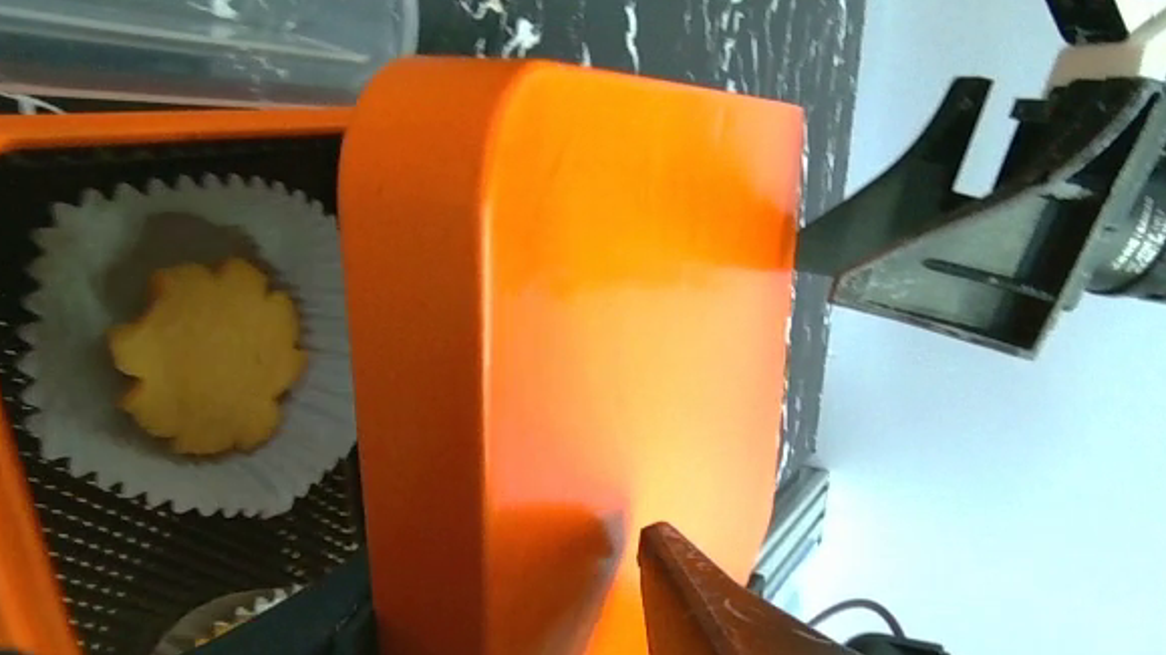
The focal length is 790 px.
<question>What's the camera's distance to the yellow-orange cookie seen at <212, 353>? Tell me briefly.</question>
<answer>Depth: 169mm.</answer>
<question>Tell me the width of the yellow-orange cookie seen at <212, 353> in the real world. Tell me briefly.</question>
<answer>Around 40mm across.</answer>
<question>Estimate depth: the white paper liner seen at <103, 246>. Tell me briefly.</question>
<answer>The depth is 143mm.</answer>
